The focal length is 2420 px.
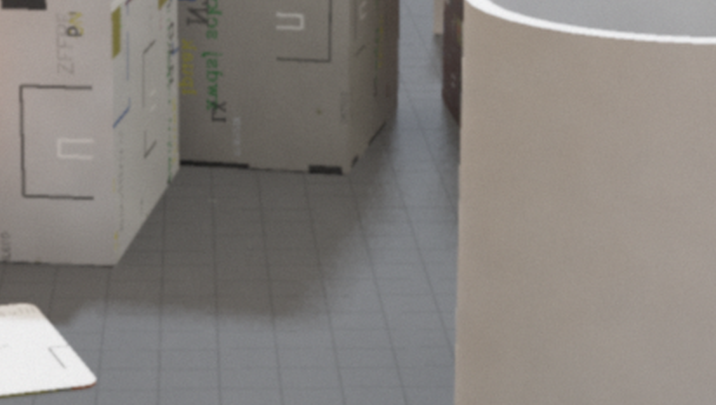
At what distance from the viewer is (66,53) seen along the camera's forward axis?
1.752 ft

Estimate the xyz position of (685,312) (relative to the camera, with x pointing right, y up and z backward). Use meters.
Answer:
(0.047, -0.016, -0.349)

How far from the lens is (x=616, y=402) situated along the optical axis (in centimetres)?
35.5

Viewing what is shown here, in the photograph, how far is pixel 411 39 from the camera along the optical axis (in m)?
0.802

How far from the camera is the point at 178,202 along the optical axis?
60.1cm

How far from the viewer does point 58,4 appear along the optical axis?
53.1 cm

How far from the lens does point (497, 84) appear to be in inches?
14.09

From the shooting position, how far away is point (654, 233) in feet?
1.137

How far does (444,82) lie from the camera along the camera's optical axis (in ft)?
2.323

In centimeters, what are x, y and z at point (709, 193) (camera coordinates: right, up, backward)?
(5.0, 0.1, -34.4)

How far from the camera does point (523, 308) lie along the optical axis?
1.183 feet
